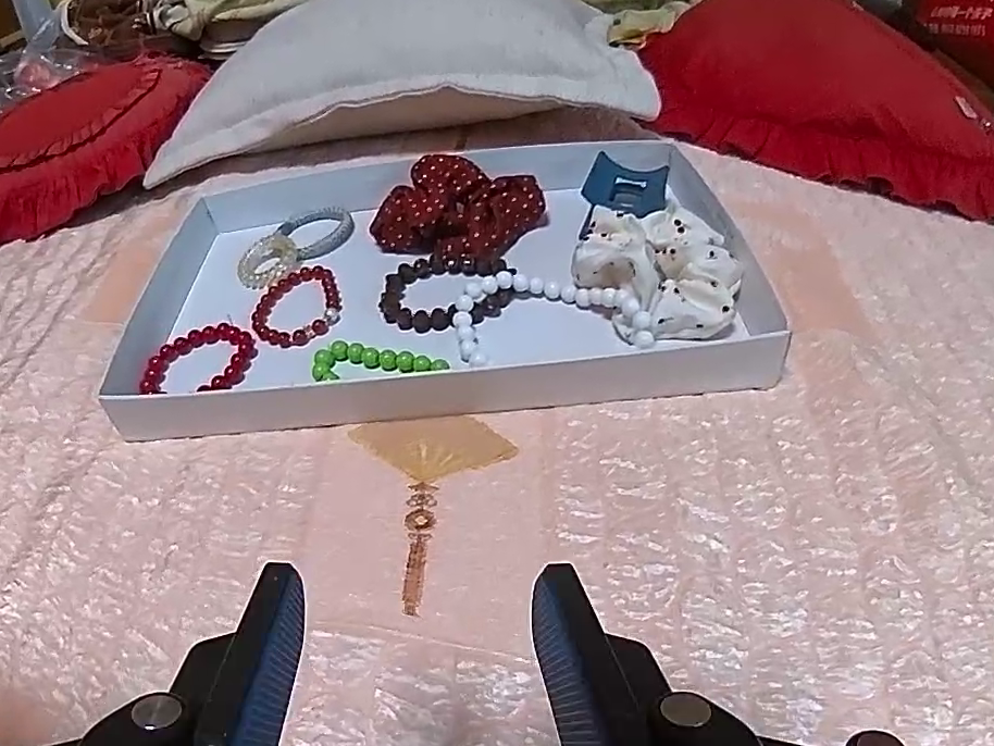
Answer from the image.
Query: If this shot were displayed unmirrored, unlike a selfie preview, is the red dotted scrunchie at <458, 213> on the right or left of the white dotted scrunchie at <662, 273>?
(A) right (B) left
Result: B
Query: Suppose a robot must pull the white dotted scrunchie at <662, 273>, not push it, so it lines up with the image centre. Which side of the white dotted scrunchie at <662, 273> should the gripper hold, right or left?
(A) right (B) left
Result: B
